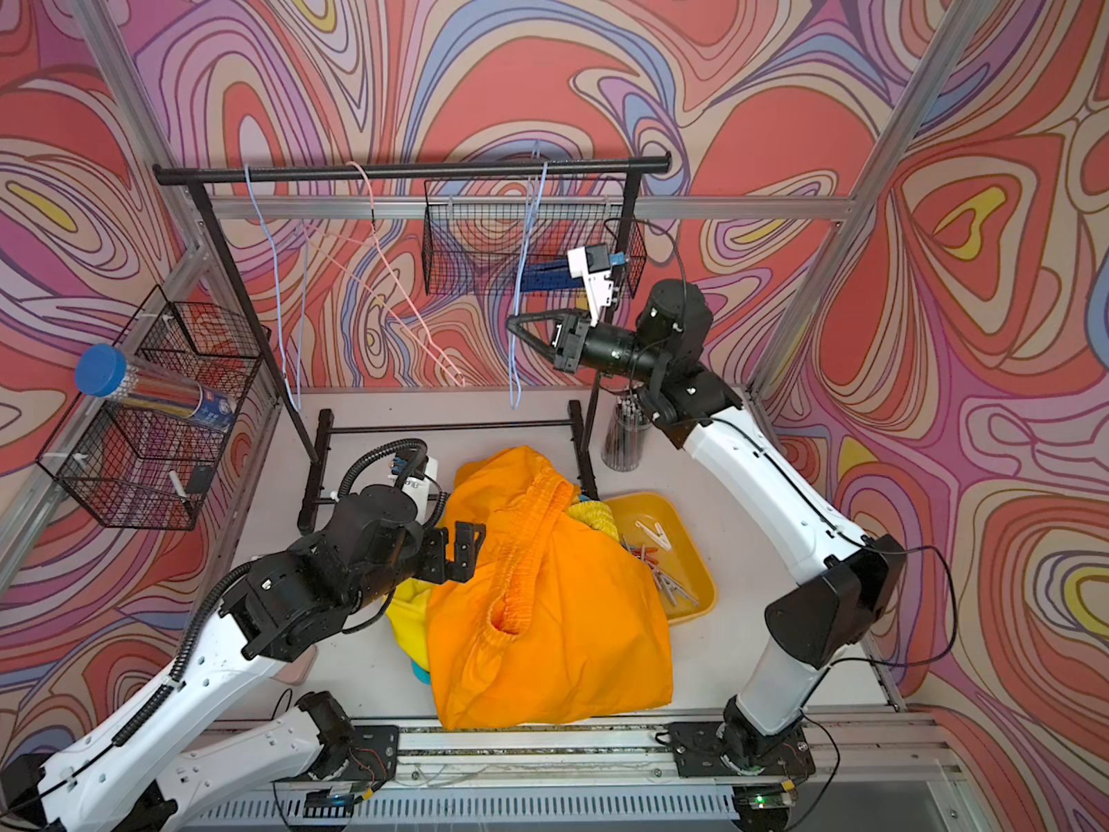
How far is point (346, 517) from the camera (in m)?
0.452
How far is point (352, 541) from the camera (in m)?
0.448
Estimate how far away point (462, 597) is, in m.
0.738
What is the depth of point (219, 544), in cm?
102.2
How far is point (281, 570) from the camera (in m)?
0.448
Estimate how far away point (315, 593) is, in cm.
44.3
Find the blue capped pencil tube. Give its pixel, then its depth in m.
(214, 409), 0.766 m
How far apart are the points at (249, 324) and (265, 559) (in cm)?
45.7
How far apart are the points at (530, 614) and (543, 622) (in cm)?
3.8
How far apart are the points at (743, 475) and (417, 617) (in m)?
0.496
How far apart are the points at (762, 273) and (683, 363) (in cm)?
63.1
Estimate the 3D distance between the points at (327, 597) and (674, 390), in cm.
40.5
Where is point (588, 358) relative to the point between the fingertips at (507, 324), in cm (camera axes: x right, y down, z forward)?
9.6, 4.7, -3.3
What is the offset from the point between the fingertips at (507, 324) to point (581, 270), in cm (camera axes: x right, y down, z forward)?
8.4, -5.1, -5.5
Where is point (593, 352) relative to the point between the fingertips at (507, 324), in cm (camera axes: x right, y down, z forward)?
10.1, 4.1, -3.8
